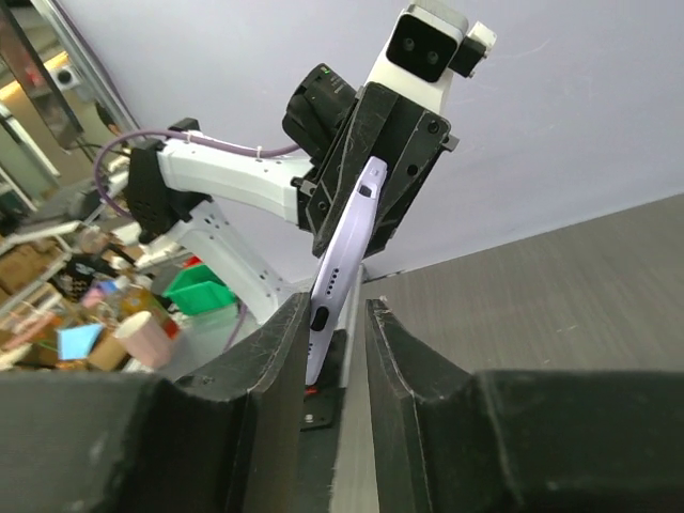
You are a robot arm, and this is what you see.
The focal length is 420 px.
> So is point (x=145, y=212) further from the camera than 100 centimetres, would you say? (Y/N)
N
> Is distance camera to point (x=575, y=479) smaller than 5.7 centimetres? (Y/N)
Y
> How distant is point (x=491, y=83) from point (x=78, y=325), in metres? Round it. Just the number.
3.26
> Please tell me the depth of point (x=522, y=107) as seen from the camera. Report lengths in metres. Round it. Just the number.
0.71
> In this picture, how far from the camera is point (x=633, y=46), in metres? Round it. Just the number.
0.65
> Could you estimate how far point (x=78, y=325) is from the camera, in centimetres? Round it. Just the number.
300
